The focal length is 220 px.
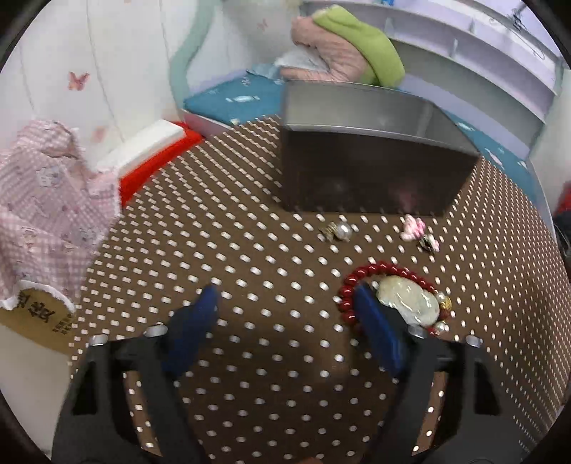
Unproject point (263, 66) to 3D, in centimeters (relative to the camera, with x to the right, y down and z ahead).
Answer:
(-15.1, -111.7, 118.6)

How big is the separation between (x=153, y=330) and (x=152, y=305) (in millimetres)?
63

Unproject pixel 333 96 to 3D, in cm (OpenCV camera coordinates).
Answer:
(4.2, -11.8, 16.5)

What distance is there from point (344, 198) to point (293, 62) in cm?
126.7

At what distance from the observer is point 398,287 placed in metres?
0.11

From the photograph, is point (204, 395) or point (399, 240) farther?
point (399, 240)

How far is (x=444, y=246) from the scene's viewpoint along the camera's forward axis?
5.36 inches

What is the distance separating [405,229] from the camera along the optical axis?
14.3cm

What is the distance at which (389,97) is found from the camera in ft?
0.52

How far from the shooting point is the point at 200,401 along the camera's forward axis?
0.09 m

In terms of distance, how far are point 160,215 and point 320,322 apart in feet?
0.48

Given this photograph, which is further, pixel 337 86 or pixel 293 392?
pixel 337 86

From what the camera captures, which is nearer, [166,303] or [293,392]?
[293,392]

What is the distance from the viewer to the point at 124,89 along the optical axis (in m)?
0.72

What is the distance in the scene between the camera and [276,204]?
6.45 inches

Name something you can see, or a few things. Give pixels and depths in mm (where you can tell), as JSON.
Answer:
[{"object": "red bead bracelet", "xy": [360, 275]}, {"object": "brown polka-dot worktop", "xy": [250, 232], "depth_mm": 149}, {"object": "dark metal box", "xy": [364, 171], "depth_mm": 126}]

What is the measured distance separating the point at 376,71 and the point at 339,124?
106.9 cm

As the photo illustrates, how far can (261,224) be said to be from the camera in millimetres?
153
